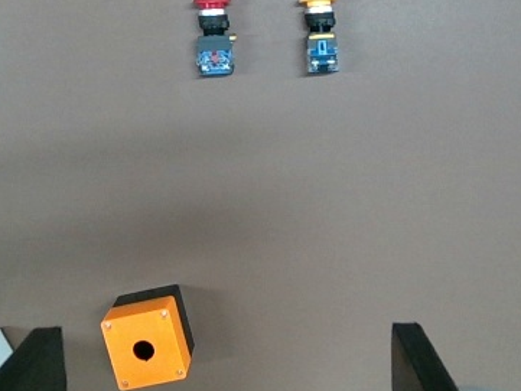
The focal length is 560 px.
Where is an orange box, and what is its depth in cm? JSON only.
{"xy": [146, 338], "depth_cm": 56.8}
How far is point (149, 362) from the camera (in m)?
0.572
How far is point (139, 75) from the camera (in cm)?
58.7
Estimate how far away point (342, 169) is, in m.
0.596
